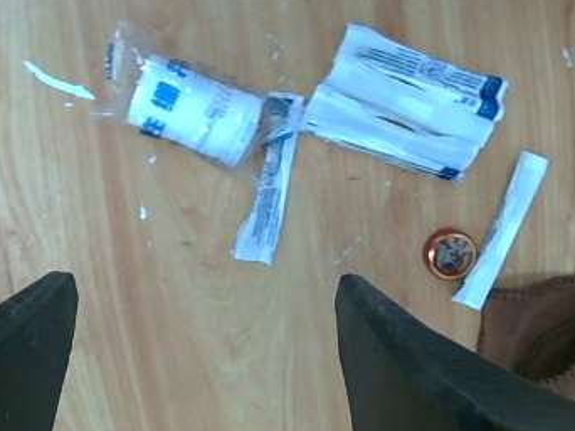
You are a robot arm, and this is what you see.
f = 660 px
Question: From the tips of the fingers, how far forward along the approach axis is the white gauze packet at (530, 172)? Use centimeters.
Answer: 13.8 cm.

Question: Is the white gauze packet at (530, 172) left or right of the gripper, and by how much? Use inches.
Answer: Right 6.0 in.

